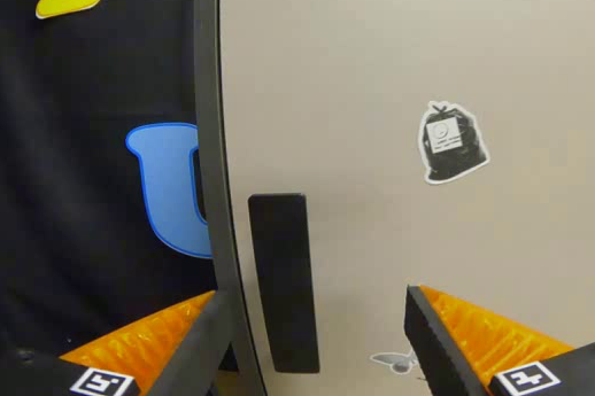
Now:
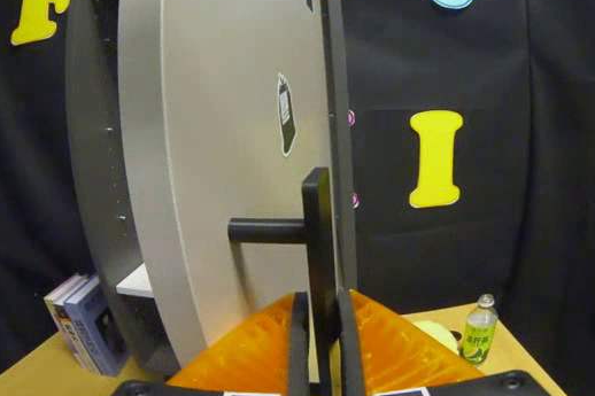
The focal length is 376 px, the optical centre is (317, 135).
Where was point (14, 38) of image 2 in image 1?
[40, 10]
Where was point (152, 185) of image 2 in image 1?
moved
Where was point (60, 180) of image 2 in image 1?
[103, 198]
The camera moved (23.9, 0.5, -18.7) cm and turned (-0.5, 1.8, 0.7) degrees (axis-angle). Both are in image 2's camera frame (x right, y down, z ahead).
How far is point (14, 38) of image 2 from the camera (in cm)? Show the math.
Match in image 1: (40, 10)
Lens distortion: too large to triangulate
Estimated depth ≈ 80.6 cm
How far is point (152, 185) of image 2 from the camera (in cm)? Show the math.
Match in image 1: it moved, so can't triangulate
Estimated depth ≈ 10.7 cm
